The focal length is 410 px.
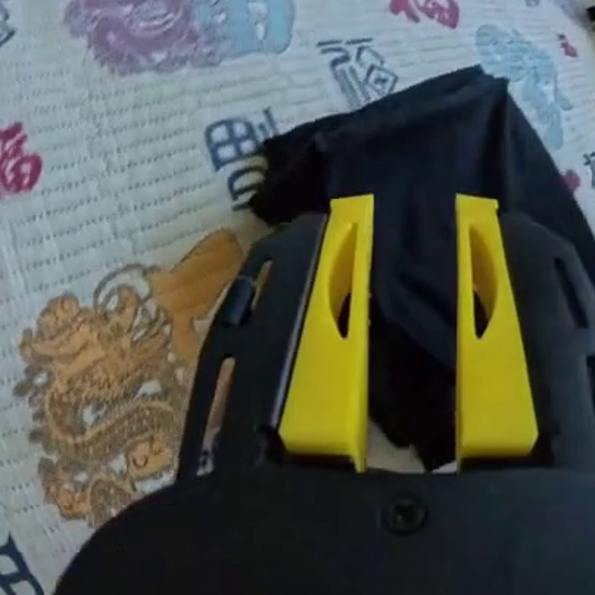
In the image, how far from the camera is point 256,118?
0.306m

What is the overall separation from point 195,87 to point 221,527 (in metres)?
0.313

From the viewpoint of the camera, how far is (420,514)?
0.178 feet

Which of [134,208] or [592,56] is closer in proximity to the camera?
[134,208]

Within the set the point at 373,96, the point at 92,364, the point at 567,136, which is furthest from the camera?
the point at 567,136

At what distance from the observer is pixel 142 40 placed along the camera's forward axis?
0.938 ft

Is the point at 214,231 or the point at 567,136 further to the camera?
the point at 567,136

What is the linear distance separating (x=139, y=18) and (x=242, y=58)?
0.098 metres

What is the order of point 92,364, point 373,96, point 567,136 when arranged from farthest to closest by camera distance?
point 567,136, point 373,96, point 92,364

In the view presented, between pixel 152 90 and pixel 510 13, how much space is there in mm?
504

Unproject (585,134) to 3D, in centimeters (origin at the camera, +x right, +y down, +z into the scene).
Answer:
(39.0, -21.1, 43.6)

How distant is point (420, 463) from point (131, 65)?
37.5 cm

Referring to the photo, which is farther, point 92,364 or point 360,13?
point 360,13

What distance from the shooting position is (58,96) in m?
0.265

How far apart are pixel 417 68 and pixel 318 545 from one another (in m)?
0.419

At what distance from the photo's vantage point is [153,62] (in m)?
0.287

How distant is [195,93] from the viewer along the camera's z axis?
294 mm

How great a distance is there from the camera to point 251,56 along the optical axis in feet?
1.020

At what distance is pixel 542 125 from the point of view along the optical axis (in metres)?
0.402

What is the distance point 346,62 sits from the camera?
337 mm

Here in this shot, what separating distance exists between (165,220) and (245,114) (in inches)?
4.08

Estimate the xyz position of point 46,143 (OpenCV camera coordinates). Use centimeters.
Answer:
(-18.5, -9.4, 26.0)

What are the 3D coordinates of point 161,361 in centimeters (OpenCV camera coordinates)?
(-8.9, 4.3, 27.0)
